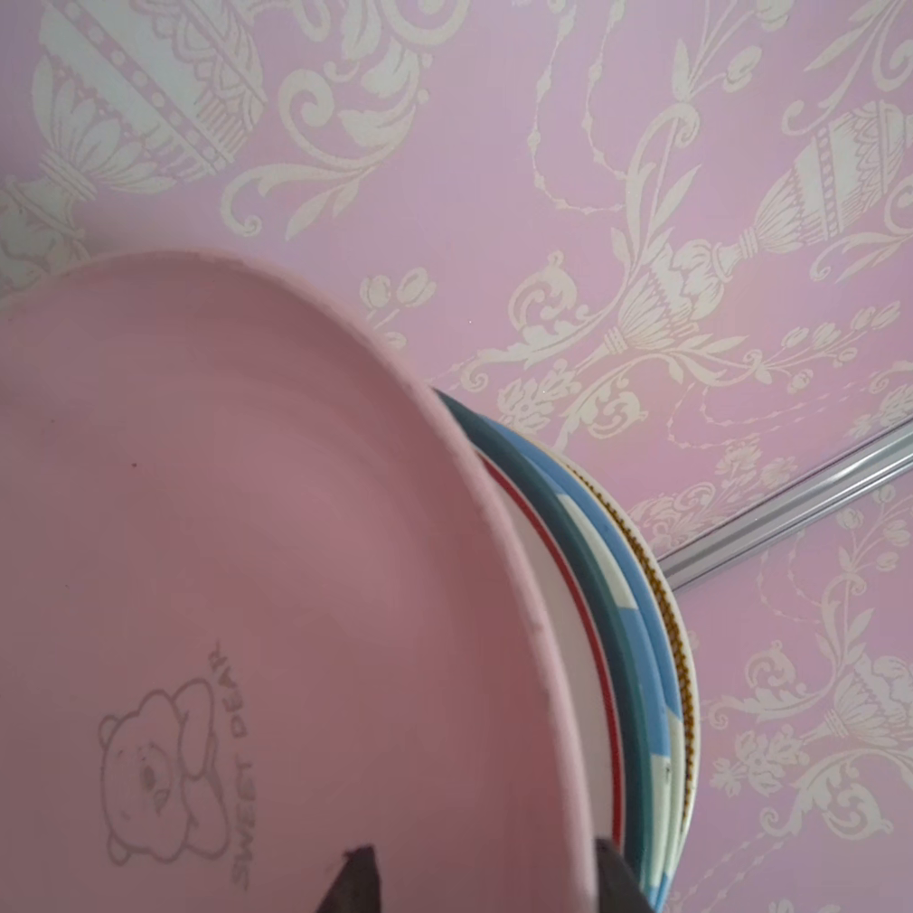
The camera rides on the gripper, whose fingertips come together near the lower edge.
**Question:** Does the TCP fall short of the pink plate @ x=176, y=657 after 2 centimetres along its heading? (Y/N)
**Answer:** Y

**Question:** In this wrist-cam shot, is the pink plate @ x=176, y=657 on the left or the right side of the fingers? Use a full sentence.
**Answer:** Relative to the gripper, the pink plate @ x=176, y=657 is on the left.

